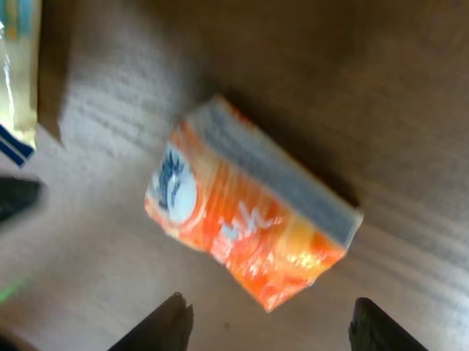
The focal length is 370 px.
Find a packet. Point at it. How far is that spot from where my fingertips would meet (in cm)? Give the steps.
Where the fingertips would meet: at (267, 316), depth ≈ 9.5 cm
Packet: at (237, 202), depth ≈ 12.8 cm
Forward = object depth - fingertip depth = 12.8 - 9.5 = 3.3 cm
Right of the fingertips ≈ -1.0 cm
Down from the fingertips ≈ -2.7 cm
Total distance = √(forward² + right² + down²) = √(3.3² + (-1.0)² + (-2.7)²) = 4.4 cm
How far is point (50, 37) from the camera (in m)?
0.170
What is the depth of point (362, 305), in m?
0.087
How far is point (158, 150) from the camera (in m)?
0.175
